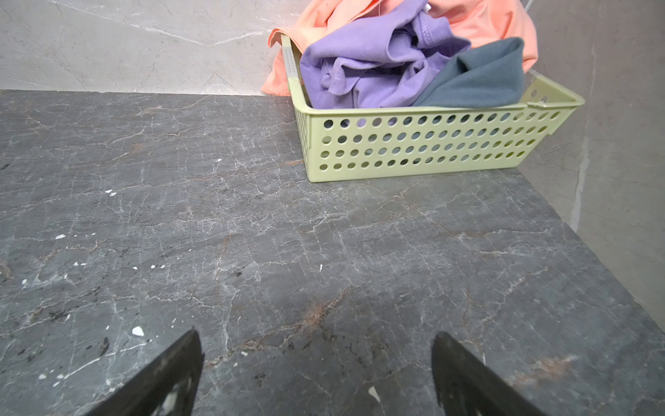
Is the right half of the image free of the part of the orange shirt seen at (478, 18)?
No

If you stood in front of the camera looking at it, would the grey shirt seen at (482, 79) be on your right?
No

